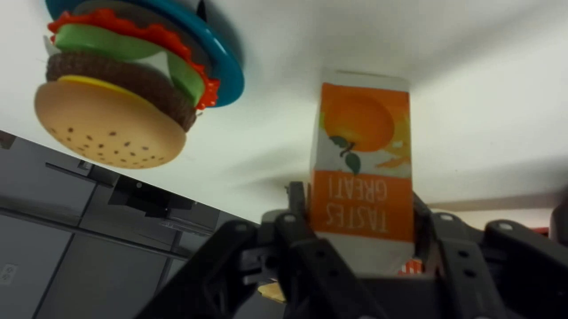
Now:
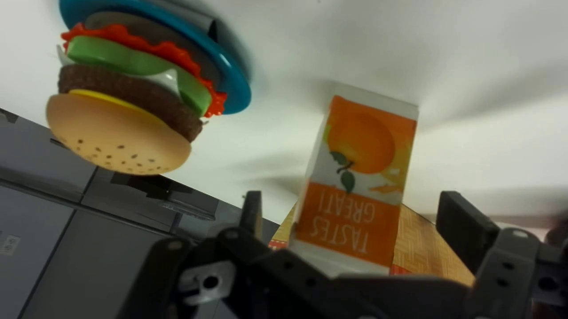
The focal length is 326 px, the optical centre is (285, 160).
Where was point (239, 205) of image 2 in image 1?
[241, 214]
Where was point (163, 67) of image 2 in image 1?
[153, 50]
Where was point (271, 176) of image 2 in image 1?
[269, 176]
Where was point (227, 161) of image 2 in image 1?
[224, 163]
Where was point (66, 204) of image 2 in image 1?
[63, 229]
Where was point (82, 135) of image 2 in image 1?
[72, 123]
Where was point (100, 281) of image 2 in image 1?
[101, 305]
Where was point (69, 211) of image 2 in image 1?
[67, 236]
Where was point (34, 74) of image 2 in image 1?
[24, 84]
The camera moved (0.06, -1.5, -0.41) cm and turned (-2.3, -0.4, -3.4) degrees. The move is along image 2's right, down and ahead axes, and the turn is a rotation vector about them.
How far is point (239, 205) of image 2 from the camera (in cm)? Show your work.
Same point in image 1: (241, 214)
Lens distortion: small
Corrected for the turn = (241, 214) rotated by (2.3, 0.4, 3.4) degrees = (241, 198)
Shift in y = 198 - 205 = -7 px, too small to triangulate
Depth by eye ≈ 64.1 cm
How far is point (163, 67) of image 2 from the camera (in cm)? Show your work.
Same point in image 1: (153, 50)
Lens distortion: small
Corrected for the turn = (153, 50) rotated by (2.3, 0.4, 3.4) degrees = (161, 28)
Shift in y = 28 - 67 = -39 px
Pixels from centre = 28 - 160 = -132 px
Depth = (focal length × move down - pixels from centre × move ahead) / shift = (326 × (-1.5) - (-132) × (-0.41)) / (-39) = (-489 - 54.12) / (-39) = -543.12 / (-39) = 13.9 cm
